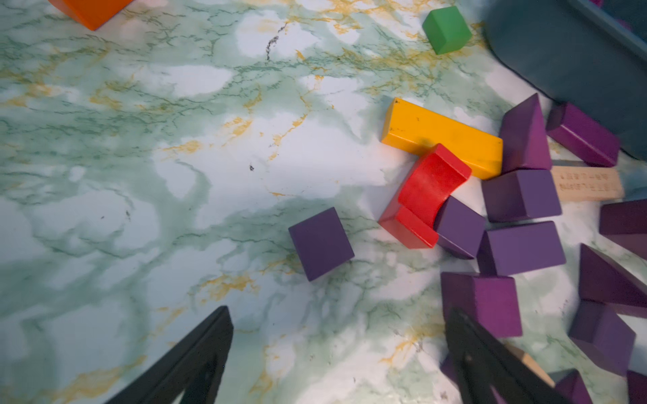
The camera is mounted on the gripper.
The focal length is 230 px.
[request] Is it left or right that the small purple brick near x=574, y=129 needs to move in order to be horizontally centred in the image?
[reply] Left.
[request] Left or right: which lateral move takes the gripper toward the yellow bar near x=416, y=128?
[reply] Right.
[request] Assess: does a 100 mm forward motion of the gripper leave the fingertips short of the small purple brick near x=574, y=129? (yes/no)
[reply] Yes.
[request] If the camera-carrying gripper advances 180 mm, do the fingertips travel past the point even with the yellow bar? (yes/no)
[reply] Yes.
